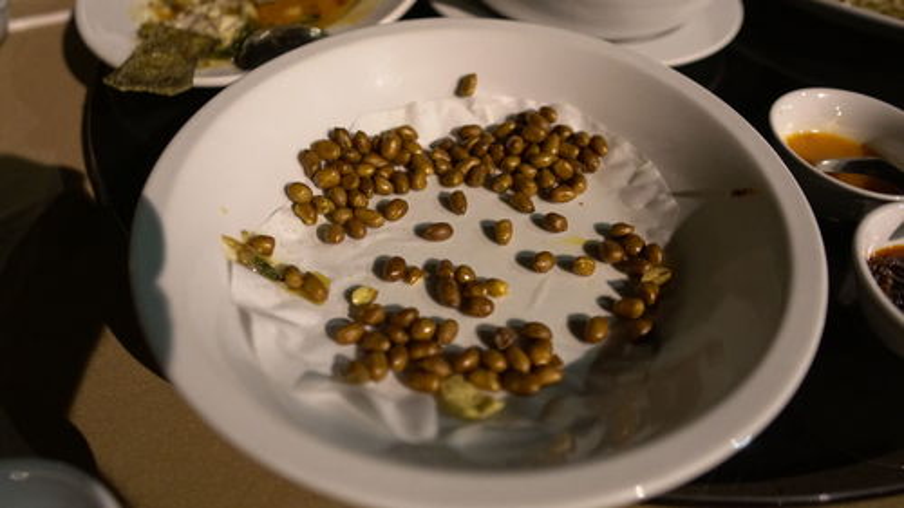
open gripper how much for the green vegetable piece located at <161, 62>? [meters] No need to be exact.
Something like 0.04 m.

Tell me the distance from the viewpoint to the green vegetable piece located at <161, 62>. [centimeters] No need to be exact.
Approximately 51 cm.

